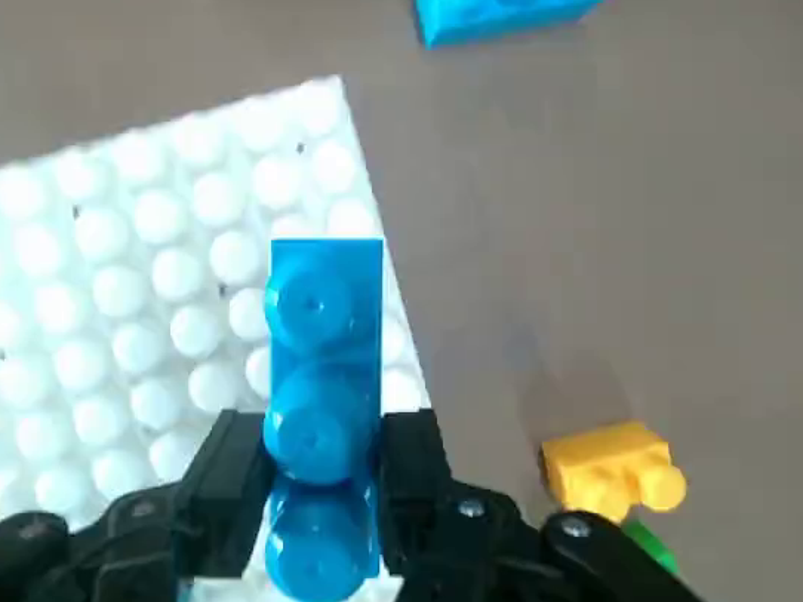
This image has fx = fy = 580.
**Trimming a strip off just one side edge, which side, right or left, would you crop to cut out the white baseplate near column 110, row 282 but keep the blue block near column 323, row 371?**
left

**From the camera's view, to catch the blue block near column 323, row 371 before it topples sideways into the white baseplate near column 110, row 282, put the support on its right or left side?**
left

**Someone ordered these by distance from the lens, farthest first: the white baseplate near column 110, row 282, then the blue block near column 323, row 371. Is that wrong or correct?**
correct

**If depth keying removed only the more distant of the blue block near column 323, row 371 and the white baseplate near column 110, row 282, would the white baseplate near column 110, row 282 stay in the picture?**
no

